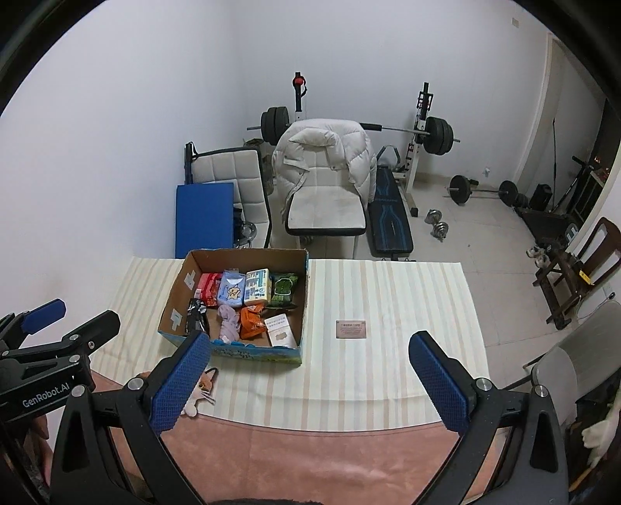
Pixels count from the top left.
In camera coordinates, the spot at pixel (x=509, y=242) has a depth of 64 in.
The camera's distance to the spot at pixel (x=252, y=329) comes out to 20 in.
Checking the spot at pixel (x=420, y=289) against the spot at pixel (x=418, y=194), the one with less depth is the spot at pixel (x=420, y=289).
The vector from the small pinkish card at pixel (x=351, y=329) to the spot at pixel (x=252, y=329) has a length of 9 in.
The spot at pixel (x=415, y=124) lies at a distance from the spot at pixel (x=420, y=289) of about 63 in.
